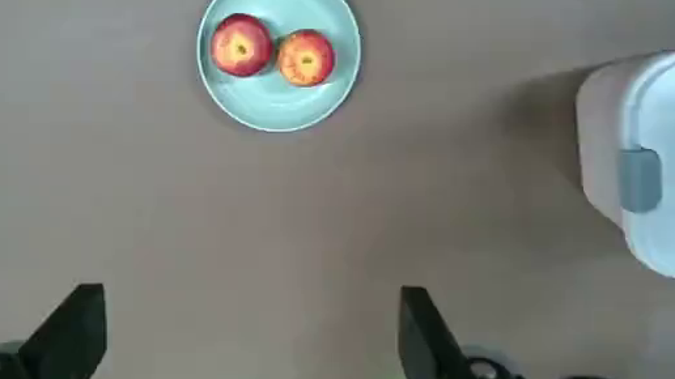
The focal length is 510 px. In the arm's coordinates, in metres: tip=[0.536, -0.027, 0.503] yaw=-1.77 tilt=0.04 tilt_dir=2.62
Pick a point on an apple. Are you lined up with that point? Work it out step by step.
Apple: at (241, 43)
Spot straight below the gripper: (287, 103)
Gap right in the image: about -0.050 m
Gap up in the image: about 0.077 m
Image right, in the arm's axes = (cos(yaw), sin(yaw)) = (cos(-1.77), sin(-1.77)) = (-0.198, -0.980)
Image up, in the arm's axes = (-sin(yaw), cos(yaw)) = (0.980, -0.198)
Move = gap right * image right + gap up * image up = -0.050 * (-0.198, -0.980) + 0.077 * (0.980, -0.198) = (0.085, 0.034) m
New position = tip + move = (0.536, -0.027) + (0.085, 0.034) = (0.621, 0.007) m
Length of the move = sqrt(0.085^2 + 0.034^2) = 0.092 m
Lined up (within 0.02 m)? 0.092 >= 0.02, so no
